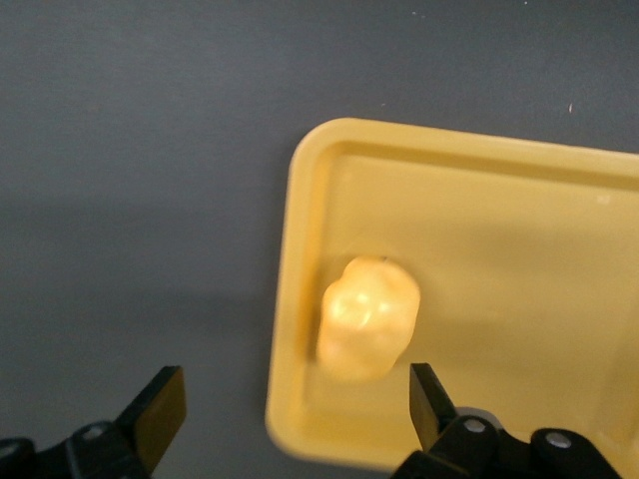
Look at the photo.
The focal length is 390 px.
* **pixel (86,450) depth (from camera):** 3.8 inches
* **est. distance pixel (512,454) to pixel (255,337):** 9.8 inches
* **distance from camera to pixel (80,295):** 12.7 inches
* **pixel (487,320) z distance from camera:** 12.0 inches
* **estimated depth of pixel (512,454):** 3.9 inches
* **3D distance between pixel (421,289) and pixel (80,295):** 11.1 inches
